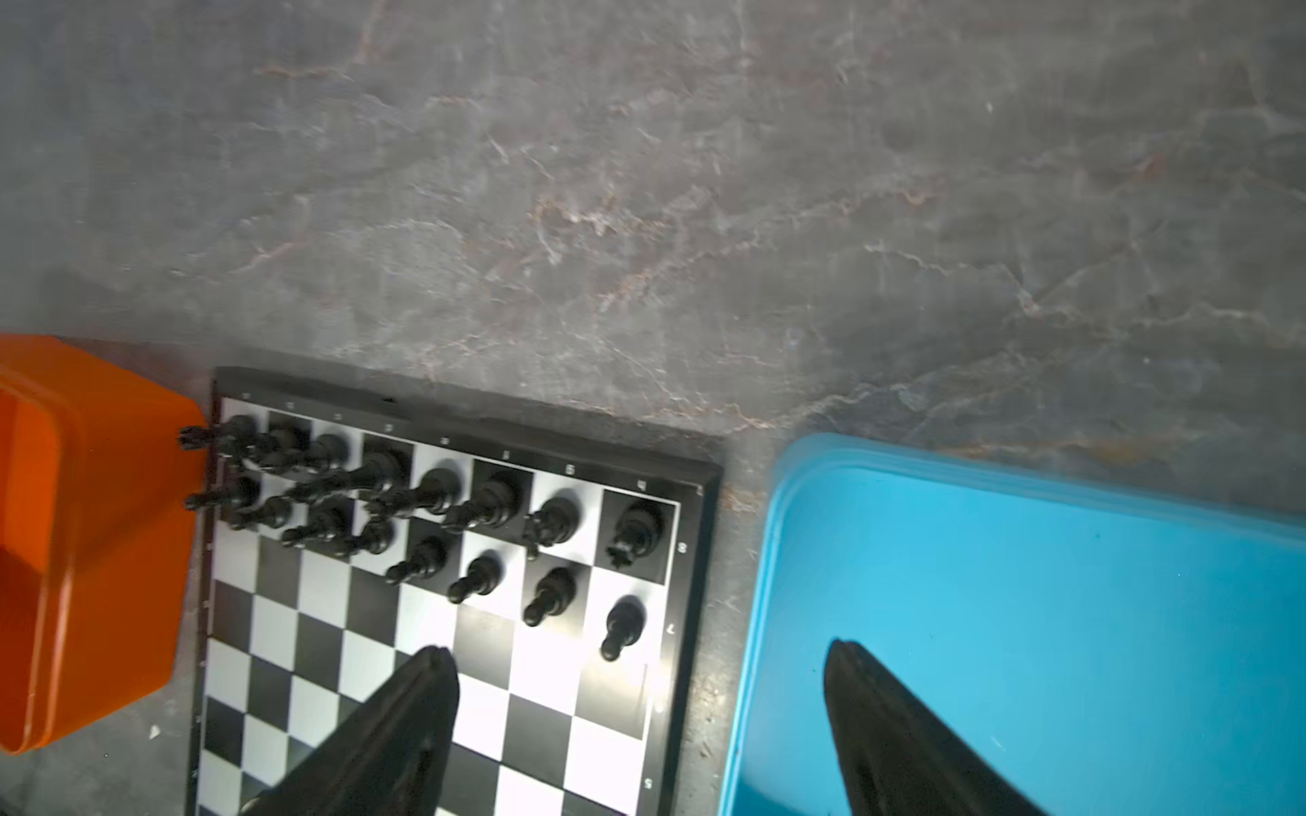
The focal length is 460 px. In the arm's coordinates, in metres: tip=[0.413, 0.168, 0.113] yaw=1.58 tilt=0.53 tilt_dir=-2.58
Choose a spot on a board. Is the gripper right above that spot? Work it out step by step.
Board: pixel (568, 723)
Where the gripper would land: (698, 538)
Gap right in the picture ≈ -0.057 m
Gap up in the picture ≈ -0.079 m
Picture right, in the arm's axes = (cos(yaw), sin(yaw)) = (cos(1.58), sin(1.58)) = (-0.009, 1.000)
Picture up, in the arm's axes = (-sin(yaw), cos(yaw)) = (-1.000, -0.009)
Move = gap right · picture right + gap up · picture up = -0.057 · (-0.009, 1.000) + (-0.079) · (-1.000, -0.009) = (0.080, -0.056) m
New position = tip + move = (0.413, 0.168) + (0.080, -0.056) = (0.493, 0.112) m
Length of the move = √(0.080² + (-0.056)²) = 0.098 m
Lined up (within 0.02 m)? 0.098 ≥ 0.02, so no
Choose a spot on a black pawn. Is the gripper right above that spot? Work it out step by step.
Black pawn: pixel (555, 590)
Where the gripper would land: (698, 538)
Gap right in the picture ≈ -0.058 m
Gap up in the picture ≈ -0.022 m
Picture right, in the arm's axes = (cos(yaw), sin(yaw)) = (cos(1.58), sin(1.58)) = (-0.009, 1.000)
Picture up, in the arm's axes = (-sin(yaw), cos(yaw)) = (-1.000, -0.009)
Move = gap right · picture right + gap up · picture up = -0.058 · (-0.009, 1.000) + (-0.022) · (-1.000, -0.009) = (0.023, -0.058) m
New position = tip + move = (0.413, 0.168) + (0.023, -0.058) = (0.436, 0.110) m
Length of the move = √(0.023² + (-0.058)²) = 0.062 m
Lined up (within 0.02 m)? 0.062 ≥ 0.02, so no
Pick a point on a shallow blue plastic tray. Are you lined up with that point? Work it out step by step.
Shallow blue plastic tray: pixel (1090, 621)
Where the gripper would land: (698, 538)
Gap right in the picture ≈ 0.132 m
Gap up in the picture ≈ -0.020 m
Picture right, in the arm's axes = (cos(yaw), sin(yaw)) = (cos(1.58), sin(1.58)) = (-0.009, 1.000)
Picture up, in the arm's axes = (-sin(yaw), cos(yaw)) = (-1.000, -0.009)
Move = gap right · picture right + gap up · picture up = 0.132 · (-0.009, 1.000) + (-0.020) · (-1.000, -0.009) = (0.019, 0.132) m
New position = tip + move = (0.413, 0.168) + (0.019, 0.132) = (0.432, 0.300) m
Length of the move = √(0.019² + 0.132²) = 0.133 m
Lined up (within 0.02 m)? 0.133 ≥ 0.02, so no
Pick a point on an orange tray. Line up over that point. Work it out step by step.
Orange tray: pixel (97, 474)
Where the gripper would land: (698, 538)
Gap right in the picture ≈ -0.298 m
Gap up in the picture ≈ 0.016 m
Picture right, in the arm's axes = (cos(yaw), sin(yaw)) = (cos(1.58), sin(1.58)) = (-0.009, 1.000)
Picture up, in the arm's axes = (-sin(yaw), cos(yaw)) = (-1.000, -0.009)
Move = gap right · picture right + gap up · picture up = -0.298 · (-0.009, 1.000) + 0.016 · (-1.000, -0.009) = (-0.013, -0.298) m
New position = tip + move = (0.413, 0.168) + (-0.013, -0.298) = (0.400, -0.130) m
Length of the move = √((-0.013)² + (-0.298)²) = 0.298 m
Lined up already (within 0.02 m)? 0.298 ≥ 0.02, so no
